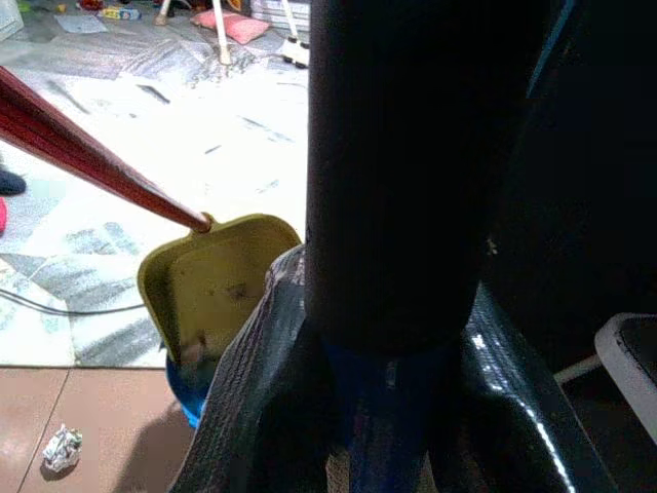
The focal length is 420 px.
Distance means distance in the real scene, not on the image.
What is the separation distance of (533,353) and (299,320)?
3.5 centimetres

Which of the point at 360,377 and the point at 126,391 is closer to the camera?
the point at 360,377

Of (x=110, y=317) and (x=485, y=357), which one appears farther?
(x=110, y=317)

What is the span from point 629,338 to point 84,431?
0.935 meters

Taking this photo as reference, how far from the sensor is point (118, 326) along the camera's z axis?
949mm

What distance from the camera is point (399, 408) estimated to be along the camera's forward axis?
6.3cm

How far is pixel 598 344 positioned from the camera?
0.619 metres

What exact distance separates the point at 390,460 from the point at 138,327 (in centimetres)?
100.3

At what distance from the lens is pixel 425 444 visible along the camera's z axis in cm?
6.9

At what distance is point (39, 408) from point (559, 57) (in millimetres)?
1043

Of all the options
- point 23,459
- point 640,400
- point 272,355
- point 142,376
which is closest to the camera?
point 272,355

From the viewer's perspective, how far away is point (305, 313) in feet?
0.210

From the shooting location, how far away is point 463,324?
61 millimetres

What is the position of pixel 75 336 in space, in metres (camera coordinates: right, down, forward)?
(-0.554, 0.213, 0.916)

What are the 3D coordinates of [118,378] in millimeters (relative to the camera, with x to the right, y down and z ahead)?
(-436, 289, 869)

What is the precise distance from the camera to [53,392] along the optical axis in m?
0.832

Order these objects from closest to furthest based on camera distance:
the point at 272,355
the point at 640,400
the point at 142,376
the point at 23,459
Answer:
the point at 272,355
the point at 640,400
the point at 23,459
the point at 142,376

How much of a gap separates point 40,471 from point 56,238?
0.591 meters

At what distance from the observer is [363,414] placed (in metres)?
0.064

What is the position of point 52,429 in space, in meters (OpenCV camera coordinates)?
(-0.517, 0.358, 0.787)

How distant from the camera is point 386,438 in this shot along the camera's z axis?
0.066 m

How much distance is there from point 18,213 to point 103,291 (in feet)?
1.280

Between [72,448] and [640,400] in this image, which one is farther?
[72,448]
